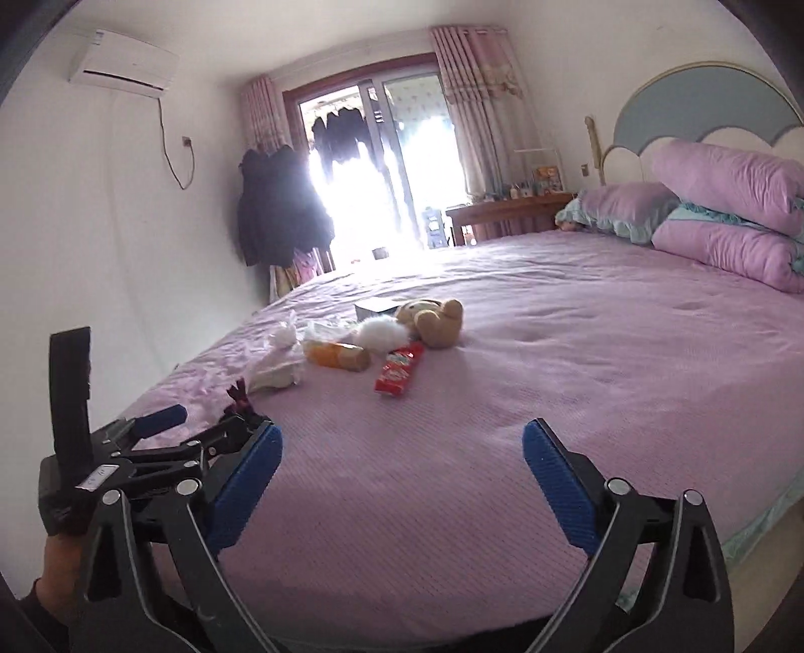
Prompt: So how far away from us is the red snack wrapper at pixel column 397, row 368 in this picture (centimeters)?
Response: Roughly 36.0 cm

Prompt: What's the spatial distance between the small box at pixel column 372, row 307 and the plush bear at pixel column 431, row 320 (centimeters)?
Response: Roughly 18.9 cm

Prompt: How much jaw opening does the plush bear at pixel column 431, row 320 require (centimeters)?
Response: Roughly 8.5 cm

